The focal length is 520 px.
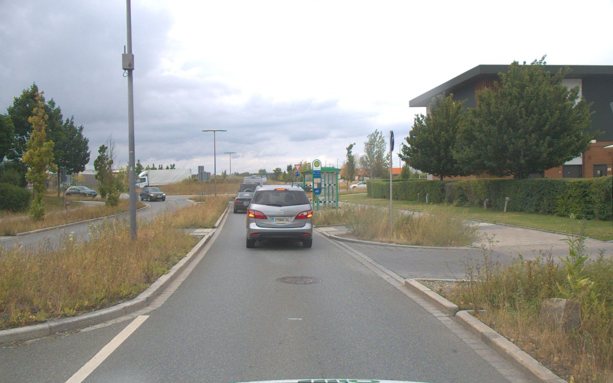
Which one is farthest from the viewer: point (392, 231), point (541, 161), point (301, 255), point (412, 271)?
point (541, 161)

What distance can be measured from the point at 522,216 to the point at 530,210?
2.86 metres

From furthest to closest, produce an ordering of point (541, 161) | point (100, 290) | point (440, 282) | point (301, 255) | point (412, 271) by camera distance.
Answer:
point (541, 161) > point (301, 255) > point (412, 271) > point (440, 282) > point (100, 290)

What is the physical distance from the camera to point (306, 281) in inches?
335

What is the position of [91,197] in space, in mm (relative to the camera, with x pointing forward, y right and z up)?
(57826, -24722, -1005)

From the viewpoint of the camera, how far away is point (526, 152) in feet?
70.2

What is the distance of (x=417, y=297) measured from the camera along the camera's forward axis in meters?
7.25

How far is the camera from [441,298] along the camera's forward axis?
22.0 ft

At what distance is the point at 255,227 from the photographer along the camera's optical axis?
510 inches

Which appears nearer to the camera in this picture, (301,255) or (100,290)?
(100,290)

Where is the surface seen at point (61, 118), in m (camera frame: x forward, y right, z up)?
(49.78, -24.16, 6.42)

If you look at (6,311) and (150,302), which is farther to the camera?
(150,302)

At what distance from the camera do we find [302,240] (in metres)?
13.2

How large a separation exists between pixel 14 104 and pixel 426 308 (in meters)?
44.2

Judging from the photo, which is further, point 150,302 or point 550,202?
point 550,202

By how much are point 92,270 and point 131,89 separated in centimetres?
534

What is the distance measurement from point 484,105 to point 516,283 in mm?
16778

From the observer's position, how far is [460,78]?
40365mm

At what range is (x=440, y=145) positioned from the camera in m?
31.8

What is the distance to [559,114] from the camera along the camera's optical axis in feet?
75.5

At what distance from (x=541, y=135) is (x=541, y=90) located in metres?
1.92

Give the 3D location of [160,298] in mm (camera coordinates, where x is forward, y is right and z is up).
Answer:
(7128, -2092, -1452)

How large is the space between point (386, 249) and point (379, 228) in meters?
3.15
